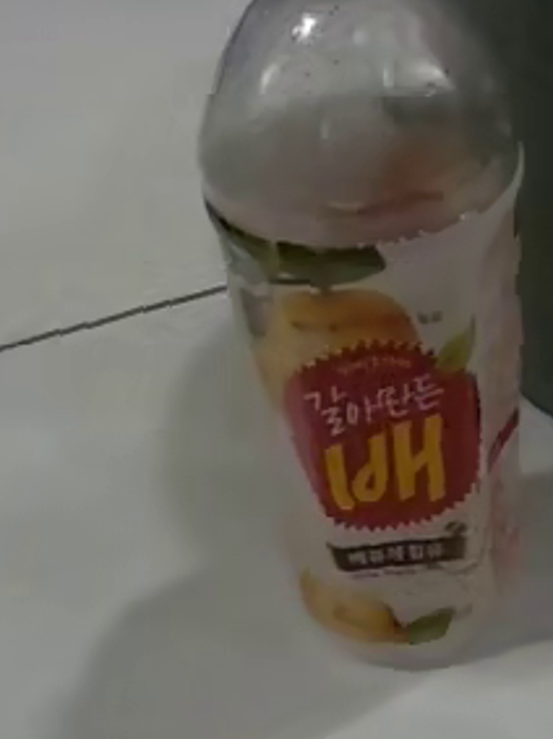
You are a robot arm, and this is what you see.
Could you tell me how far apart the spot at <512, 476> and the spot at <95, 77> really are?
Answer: 17.5 in
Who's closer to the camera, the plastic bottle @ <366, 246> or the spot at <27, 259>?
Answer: the plastic bottle @ <366, 246>
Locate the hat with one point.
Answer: This photo doesn't show any hat.
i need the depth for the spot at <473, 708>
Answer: 10.7 in
